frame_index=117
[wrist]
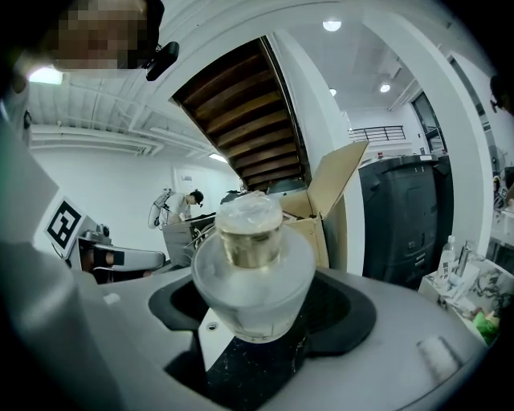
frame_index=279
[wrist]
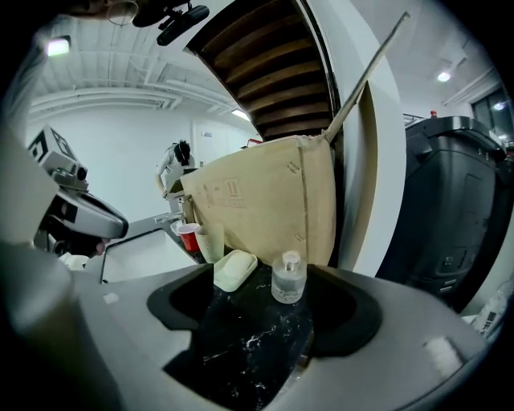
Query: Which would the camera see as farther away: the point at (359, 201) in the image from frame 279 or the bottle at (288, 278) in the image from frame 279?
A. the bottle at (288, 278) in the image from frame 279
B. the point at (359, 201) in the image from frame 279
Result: B.
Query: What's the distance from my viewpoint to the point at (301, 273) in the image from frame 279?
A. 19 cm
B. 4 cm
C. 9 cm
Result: A.
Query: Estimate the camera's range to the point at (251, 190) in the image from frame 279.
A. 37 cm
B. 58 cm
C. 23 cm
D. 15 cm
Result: C.
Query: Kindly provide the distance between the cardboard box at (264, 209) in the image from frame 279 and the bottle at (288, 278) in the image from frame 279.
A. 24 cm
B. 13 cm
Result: B.
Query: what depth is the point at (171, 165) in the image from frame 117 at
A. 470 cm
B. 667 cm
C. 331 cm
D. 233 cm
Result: D.
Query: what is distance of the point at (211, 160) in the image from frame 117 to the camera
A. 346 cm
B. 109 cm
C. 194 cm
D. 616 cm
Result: A.
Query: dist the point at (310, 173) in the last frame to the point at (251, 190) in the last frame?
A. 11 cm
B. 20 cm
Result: A.
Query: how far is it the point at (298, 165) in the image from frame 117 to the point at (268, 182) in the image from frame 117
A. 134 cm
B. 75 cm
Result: B.
